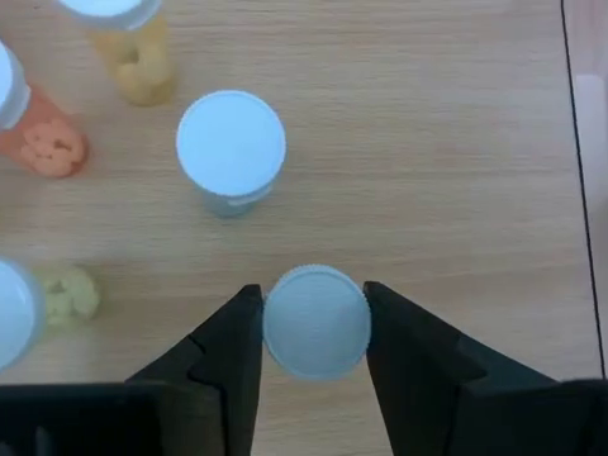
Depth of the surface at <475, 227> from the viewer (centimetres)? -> Depth: 17.3 centimetres.
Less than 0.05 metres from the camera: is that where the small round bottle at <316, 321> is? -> No.
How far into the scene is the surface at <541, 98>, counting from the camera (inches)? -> Looks like 7.3 inches.
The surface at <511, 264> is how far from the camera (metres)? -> It's roughly 0.176 metres from the lens.
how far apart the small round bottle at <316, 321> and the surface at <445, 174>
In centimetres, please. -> It's about 10.5 centimetres.
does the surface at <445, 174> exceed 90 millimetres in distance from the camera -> Yes.
